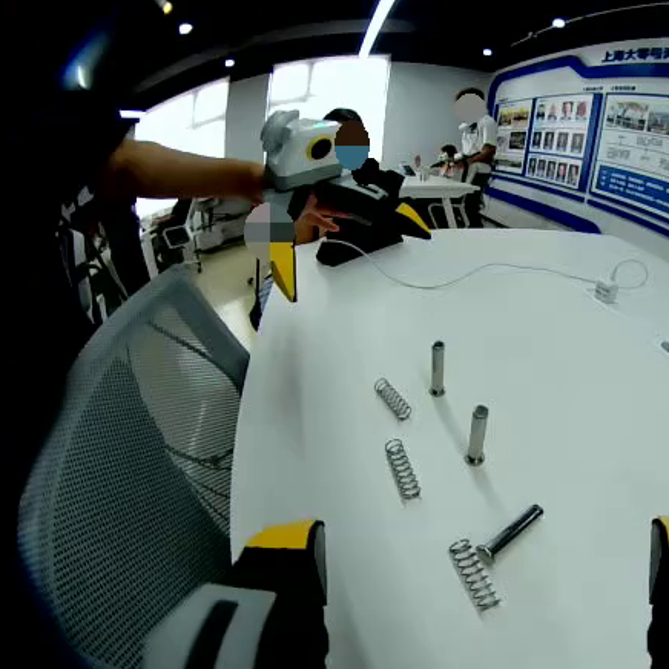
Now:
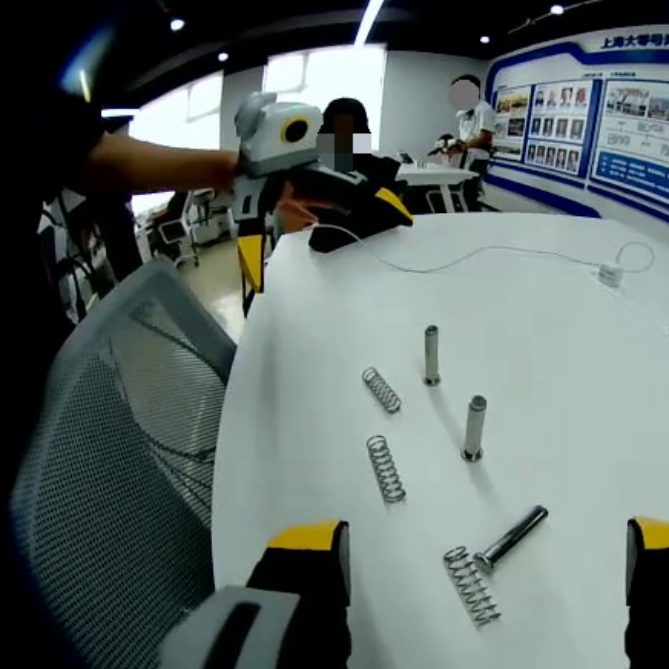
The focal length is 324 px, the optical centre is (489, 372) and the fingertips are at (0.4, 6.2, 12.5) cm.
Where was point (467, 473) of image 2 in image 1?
[470, 475]
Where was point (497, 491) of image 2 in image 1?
[497, 492]
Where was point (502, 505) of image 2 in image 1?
[502, 504]
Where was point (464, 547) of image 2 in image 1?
[467, 539]
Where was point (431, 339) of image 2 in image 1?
[438, 354]
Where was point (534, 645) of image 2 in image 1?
[531, 630]
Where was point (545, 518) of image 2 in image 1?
[540, 516]
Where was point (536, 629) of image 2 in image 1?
[533, 618]
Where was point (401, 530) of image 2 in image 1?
[415, 523]
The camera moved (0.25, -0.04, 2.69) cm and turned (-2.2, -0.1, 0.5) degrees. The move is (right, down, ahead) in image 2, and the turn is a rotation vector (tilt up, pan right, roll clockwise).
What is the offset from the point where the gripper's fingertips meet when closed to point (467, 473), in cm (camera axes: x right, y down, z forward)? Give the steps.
In image 1: (470, 475)
Lens distortion: small
With the camera's turn undone = (470, 475) rotated by (2.2, 0.1, -0.5) degrees = (472, 462)
Shift in y = 462 - 473 = -11 px
Pixels from centre = 462 - 372 = 90 px
Depth = (focal length · move down - pixels from centre · move ahead) / shift = (324 · (-0.04) - 90 · 2.69) / (-11) = (-12.96 - 242.1) / (-11) = -255.06 / (-11) = 23.2 cm
Right of the camera ≈ -1.6 cm
Down from the camera ≈ 7.5 cm
Offset = (right, down, depth) - fingertips = (-1.6, 7.5, 23.2) - (0.4, 6.2, 12.5) = (-2.0, 1.3, 10.7) cm
If I closed now, would that point be between the fingertips? no
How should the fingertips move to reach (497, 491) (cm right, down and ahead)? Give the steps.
In image 1: (497, 492)
Lens distortion: small
With the camera's turn undone = (497, 492) rotated by (2.2, 0.1, -0.5) degrees = (498, 478)
Shift in y = 478 - 491 = -13 px
Pixels from centre = 478 - 372 = 106 px
Depth = (focal length · move down - pixels from centre · move ahead) / shift = (324 · (-0.04) - 106 · 2.69) / (-13) = (-12.96 - 285.14) / (-13) = -298.1 / (-13) = 22.9 cm
Right of the camera ≈ 0.6 cm
Down from the camera ≈ 8.9 cm
Offset = (right, down, depth) - fingertips = (0.6, 8.9, 22.9) - (0.4, 6.2, 12.5) = (0.2, 2.7, 10.4) cm
If I closed now, would that point be between the fingertips? no
